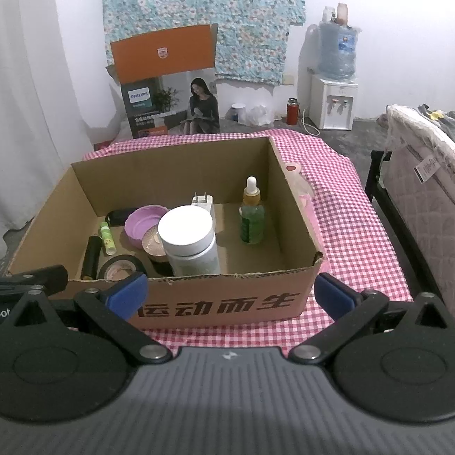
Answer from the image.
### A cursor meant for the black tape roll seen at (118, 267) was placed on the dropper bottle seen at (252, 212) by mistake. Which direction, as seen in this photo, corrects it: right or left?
Left

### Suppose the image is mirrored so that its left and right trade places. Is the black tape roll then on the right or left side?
Right

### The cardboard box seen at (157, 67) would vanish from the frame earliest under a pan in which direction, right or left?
Right

